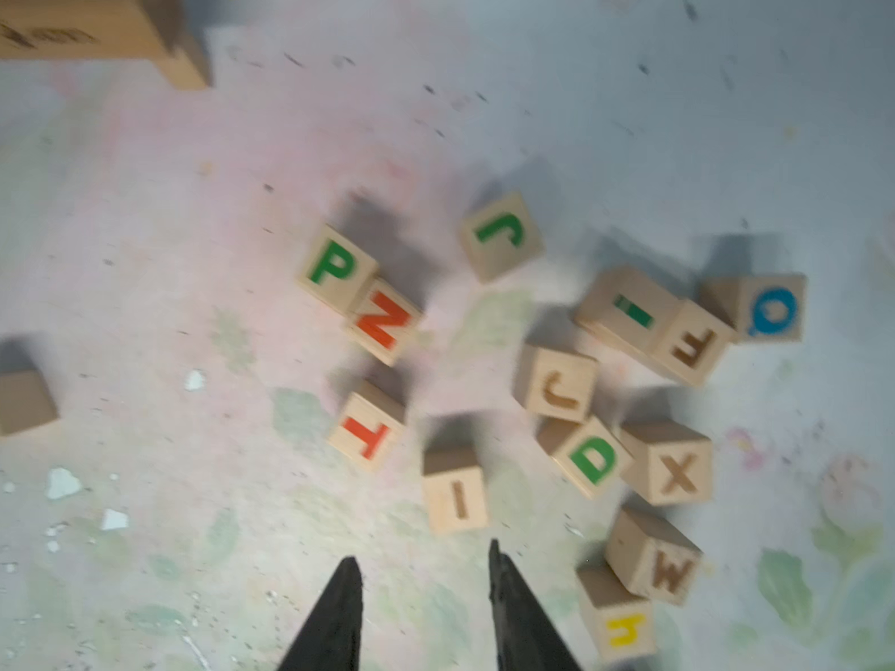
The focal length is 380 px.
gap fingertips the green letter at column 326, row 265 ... 5 inches
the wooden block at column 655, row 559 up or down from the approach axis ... Down
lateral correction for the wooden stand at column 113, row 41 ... 5 inches to the left
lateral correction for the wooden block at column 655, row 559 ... Right
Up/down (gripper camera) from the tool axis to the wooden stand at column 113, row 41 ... Up
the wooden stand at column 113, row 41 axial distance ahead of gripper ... 5 inches
